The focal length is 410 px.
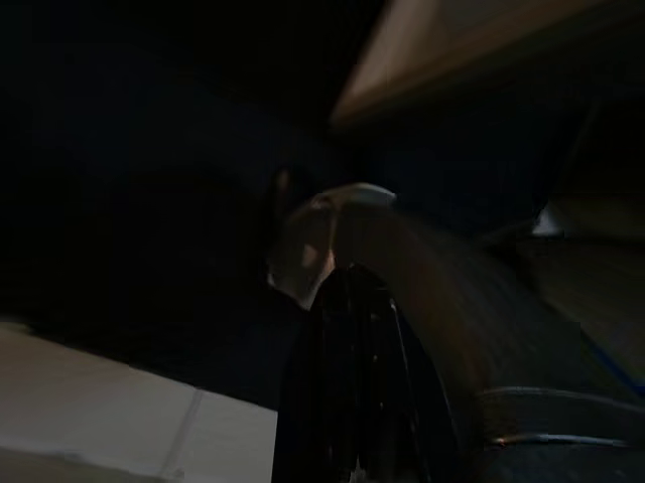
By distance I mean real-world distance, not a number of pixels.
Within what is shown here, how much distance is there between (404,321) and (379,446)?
0.028 meters

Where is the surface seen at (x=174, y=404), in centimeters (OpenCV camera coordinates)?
(-23.2, 25.1, 62.8)

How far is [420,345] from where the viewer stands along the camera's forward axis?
0.081 meters

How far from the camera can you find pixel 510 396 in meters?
0.098

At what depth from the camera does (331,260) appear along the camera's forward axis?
271 mm

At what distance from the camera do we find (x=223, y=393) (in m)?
0.653

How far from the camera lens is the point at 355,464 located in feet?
0.212

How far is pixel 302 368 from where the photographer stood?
0.248 feet

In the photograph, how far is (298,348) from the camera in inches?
3.17

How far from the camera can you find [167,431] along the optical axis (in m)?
0.630

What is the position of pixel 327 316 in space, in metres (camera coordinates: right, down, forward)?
(0.000, 0.015, 0.082)

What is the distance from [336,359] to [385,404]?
1.2 centimetres

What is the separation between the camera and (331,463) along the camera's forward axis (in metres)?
0.064

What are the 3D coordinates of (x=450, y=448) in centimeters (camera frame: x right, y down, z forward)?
(1.9, 3.2, 6.3)
